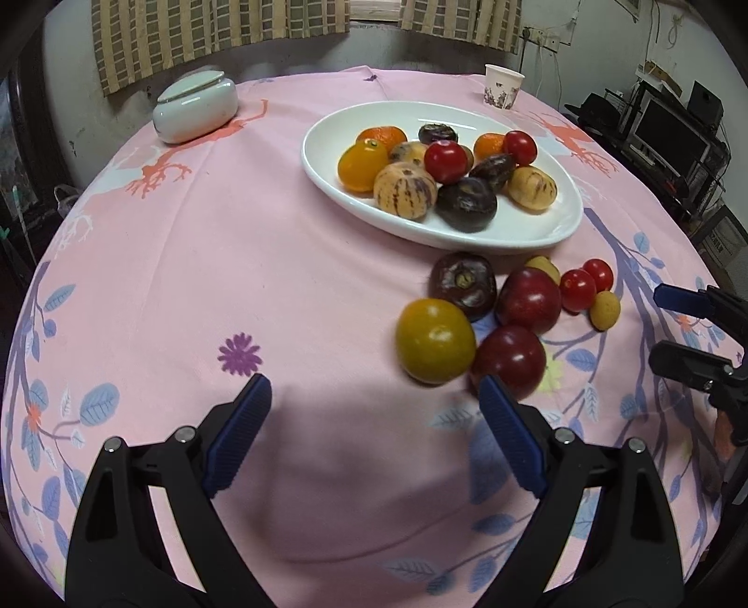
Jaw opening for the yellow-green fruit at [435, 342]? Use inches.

It measures about 1.5 in.

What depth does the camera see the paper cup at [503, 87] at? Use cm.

I'd estimate 35.3 cm.

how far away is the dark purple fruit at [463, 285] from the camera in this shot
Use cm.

15.6 cm or so.

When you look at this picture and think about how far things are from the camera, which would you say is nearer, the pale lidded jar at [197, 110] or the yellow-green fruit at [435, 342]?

Going with the yellow-green fruit.

